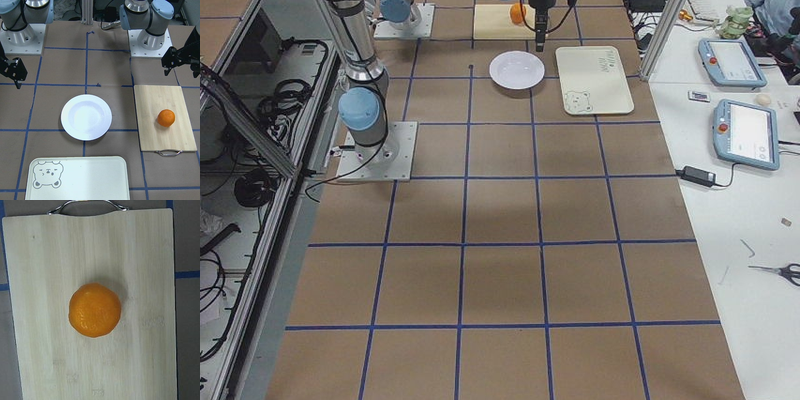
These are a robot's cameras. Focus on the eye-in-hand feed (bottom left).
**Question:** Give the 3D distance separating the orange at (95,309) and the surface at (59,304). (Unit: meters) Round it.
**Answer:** approximately 0.09 meters

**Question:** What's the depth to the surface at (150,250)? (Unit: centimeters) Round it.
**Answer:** approximately 45 centimeters

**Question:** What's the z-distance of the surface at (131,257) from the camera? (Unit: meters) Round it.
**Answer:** approximately 0.45 meters

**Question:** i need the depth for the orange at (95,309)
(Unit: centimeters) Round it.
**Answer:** approximately 39 centimeters

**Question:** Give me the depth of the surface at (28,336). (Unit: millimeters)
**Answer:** approximately 478 millimeters

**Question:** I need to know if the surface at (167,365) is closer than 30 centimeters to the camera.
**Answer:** no

